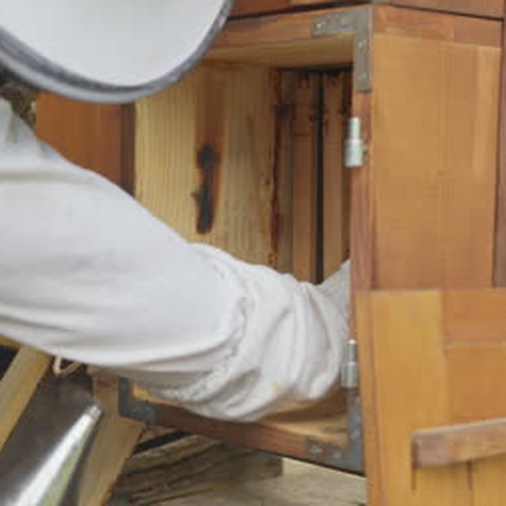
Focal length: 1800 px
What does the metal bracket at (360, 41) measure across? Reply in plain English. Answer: I'd put it at 6 cm.
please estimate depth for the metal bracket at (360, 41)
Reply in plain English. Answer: 178 cm or so.
